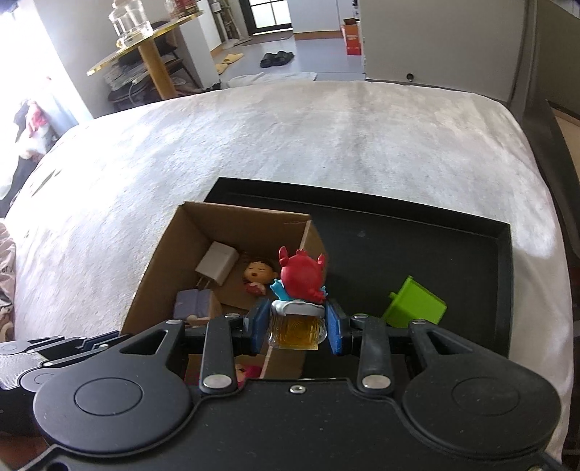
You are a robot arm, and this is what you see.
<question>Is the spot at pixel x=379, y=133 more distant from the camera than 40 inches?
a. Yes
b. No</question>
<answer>b.</answer>
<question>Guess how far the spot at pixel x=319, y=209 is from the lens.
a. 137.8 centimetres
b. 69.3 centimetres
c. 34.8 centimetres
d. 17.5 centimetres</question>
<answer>c.</answer>
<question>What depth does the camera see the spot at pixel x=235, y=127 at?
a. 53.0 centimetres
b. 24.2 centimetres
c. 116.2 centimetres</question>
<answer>a.</answer>
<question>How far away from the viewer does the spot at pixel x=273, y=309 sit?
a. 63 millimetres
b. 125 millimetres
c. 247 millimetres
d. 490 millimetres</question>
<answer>b.</answer>
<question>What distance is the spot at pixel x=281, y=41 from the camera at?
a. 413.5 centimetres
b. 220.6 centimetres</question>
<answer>b.</answer>
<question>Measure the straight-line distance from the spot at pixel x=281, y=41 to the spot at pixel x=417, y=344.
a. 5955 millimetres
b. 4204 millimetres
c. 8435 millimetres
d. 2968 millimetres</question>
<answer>d.</answer>
